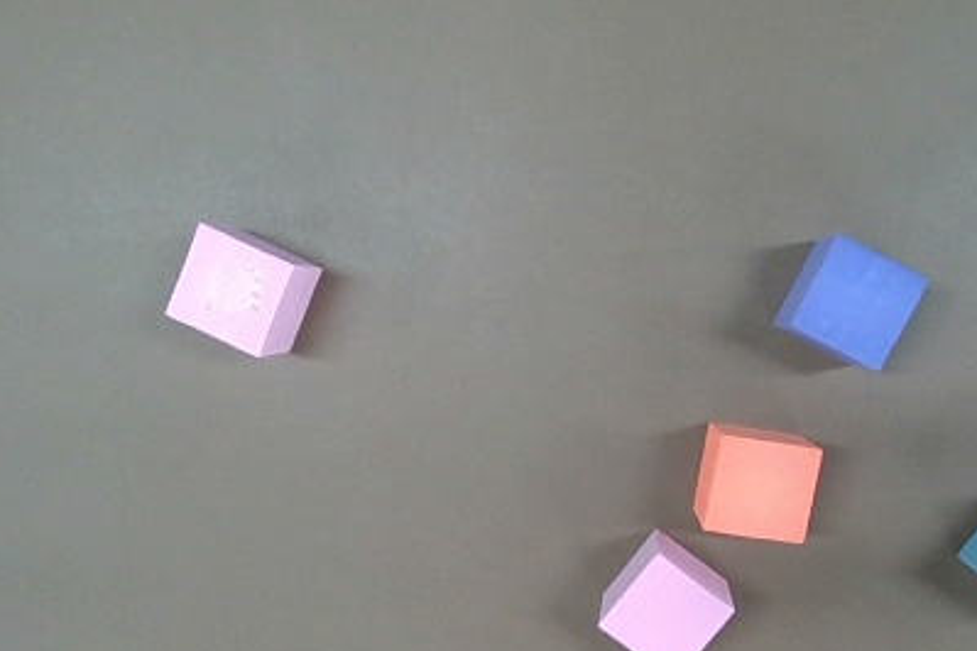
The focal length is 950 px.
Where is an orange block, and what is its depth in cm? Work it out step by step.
Position in the image: (755, 473)
Opposite edges: (698, 475), (815, 492)
Span in pixels = sqrt((815 - 698)^2 + (492 - 475)^2) = 118 px
Physical span ≈ 7.1 cm
Depth = focal length * physical span / span in pixels = 950 * 7.1 / 118 = 57.2 cm
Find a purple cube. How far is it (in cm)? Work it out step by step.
Position in the image: (853, 299)
Opposite edges: (828, 349), (876, 253)
Span in pixels = sqrt((876 - 828)^2 + (349 - 253)^2) = 107 px
Physical span ≈ 6.1 cm
Depth = focal length * physical span / span in pixels = 950 * 6.1 / 107 = 54.2 cm
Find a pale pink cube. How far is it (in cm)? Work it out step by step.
Position in the image: (243, 290)
Opposite edges: (183, 267), (301, 315)
Span in pixels = sqrt((301 - 183)^2 + (315 - 267)^2) = 127 px
Physical span ≈ 7.4 cm
Depth = focal length * physical span / span in pixels = 950 * 7.4 / 127 = 55.4 cm
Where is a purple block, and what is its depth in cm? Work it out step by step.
Position in the image: (669, 605)
Opposite edges: (632, 650), (701, 561)
Span in pixels = sqrt((701 - 632)^2 + (650 - 561)^2) = 113 px
Physical span ≈ 7.2 cm
Depth = focal length * physical span / span in pixels = 950 * 7.2 / 113 = 60.5 cm
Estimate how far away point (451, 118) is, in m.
0.599
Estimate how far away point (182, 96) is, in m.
0.602
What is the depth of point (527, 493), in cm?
63.8
